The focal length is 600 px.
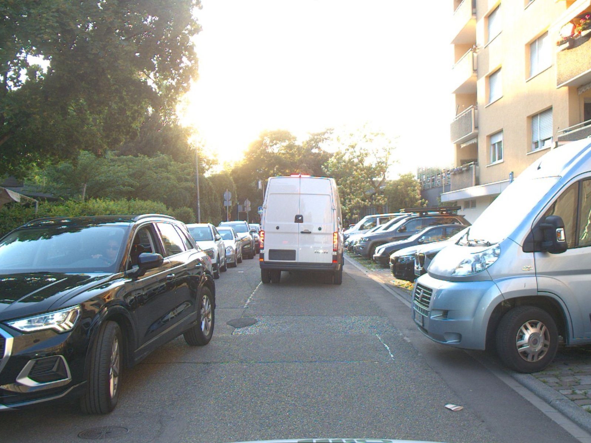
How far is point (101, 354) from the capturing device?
4560mm

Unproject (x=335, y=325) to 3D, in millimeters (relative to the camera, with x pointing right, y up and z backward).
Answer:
(621, -1514, -9145)

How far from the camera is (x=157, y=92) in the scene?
57.8 ft

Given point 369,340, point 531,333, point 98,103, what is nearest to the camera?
point 531,333

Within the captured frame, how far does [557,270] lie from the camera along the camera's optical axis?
612 cm

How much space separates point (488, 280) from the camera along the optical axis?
246 inches

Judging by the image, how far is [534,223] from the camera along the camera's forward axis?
618 centimetres

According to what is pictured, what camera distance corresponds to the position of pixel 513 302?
6430 mm

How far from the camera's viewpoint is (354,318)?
382 inches

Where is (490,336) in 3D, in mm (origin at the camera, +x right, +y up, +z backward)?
(2044, -1146, -6197)

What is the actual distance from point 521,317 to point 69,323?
4.30m

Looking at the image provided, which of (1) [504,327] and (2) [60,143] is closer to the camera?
(1) [504,327]

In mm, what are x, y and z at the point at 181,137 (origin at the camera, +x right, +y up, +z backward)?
(-12948, 9133, -68187)

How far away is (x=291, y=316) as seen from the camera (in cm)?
990

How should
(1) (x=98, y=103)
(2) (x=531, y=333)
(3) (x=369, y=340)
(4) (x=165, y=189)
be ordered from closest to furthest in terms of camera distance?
(2) (x=531, y=333) < (3) (x=369, y=340) < (1) (x=98, y=103) < (4) (x=165, y=189)

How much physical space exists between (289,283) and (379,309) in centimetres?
481

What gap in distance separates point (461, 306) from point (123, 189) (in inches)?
1190

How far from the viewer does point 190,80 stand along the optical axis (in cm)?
1847

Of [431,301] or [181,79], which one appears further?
[181,79]

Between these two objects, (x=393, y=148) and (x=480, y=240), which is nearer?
(x=480, y=240)

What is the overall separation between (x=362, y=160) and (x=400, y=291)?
52.9m

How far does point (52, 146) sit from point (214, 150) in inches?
2486

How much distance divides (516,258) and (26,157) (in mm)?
19008
